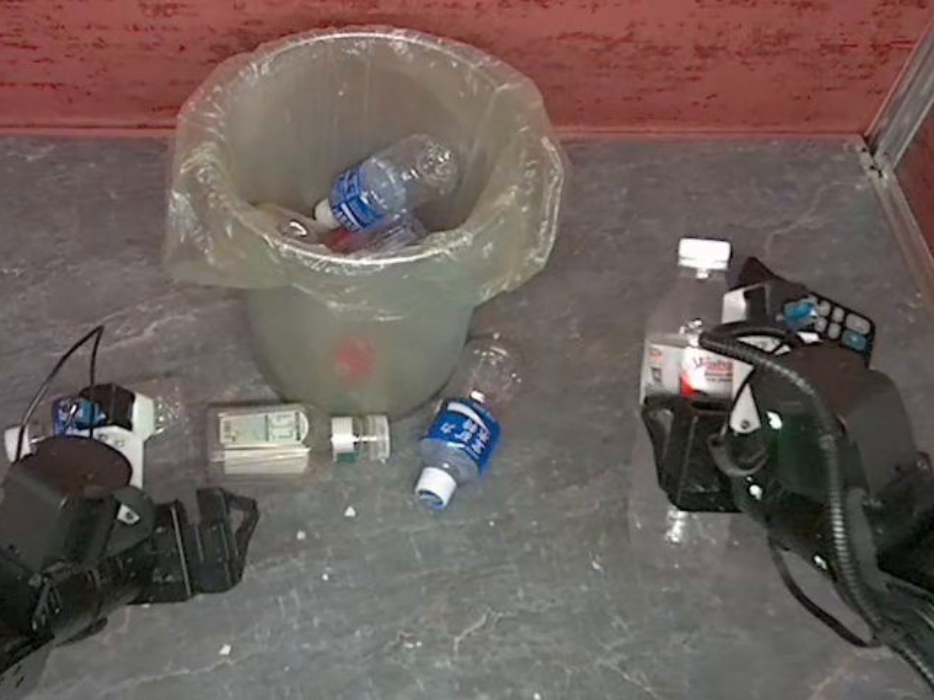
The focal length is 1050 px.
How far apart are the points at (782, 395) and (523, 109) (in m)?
0.38
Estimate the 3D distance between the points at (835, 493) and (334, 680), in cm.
47.6
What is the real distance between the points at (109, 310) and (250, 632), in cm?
36.8
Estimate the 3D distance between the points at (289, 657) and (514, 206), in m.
0.41
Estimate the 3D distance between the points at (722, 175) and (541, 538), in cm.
51.0
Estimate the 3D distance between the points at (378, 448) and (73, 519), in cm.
39.9
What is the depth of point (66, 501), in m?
0.58
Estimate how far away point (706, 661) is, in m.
0.87
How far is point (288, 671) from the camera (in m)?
0.86
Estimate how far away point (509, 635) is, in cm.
87.8
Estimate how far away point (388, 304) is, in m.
0.81
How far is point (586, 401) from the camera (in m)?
1.02
